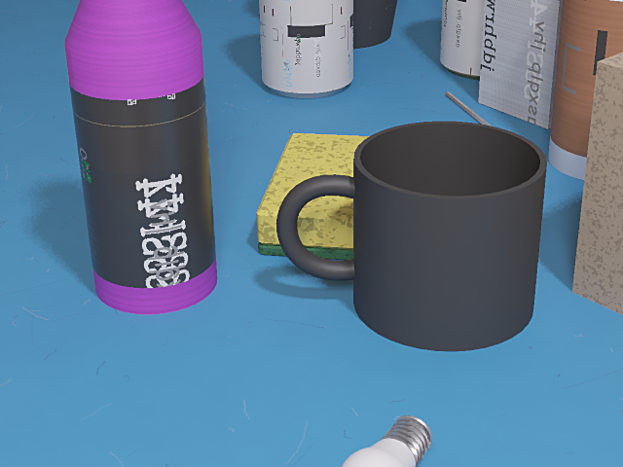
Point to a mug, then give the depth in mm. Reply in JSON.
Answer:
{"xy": [435, 242], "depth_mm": 477}

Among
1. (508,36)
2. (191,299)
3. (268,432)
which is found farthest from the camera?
(508,36)

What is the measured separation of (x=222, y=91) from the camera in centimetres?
80.7

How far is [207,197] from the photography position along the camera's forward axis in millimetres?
530

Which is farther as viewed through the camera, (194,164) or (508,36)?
(508,36)

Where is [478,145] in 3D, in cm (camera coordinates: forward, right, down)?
(54.2, 8.2, -4.3)

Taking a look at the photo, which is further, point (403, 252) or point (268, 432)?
point (403, 252)

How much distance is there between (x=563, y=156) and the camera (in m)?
0.668

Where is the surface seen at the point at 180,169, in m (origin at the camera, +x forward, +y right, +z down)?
(0.507, -0.060, -0.029)

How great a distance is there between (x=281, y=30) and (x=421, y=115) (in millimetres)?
114

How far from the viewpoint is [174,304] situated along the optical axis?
53.5cm

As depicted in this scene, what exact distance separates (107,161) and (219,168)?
0.190 metres

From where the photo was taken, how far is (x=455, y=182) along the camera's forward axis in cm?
55.5

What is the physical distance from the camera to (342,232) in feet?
1.873

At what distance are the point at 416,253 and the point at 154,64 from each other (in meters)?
0.141

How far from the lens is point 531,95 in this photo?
73.4 centimetres

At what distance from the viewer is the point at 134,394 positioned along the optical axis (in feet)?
1.565

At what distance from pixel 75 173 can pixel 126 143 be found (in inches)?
7.90
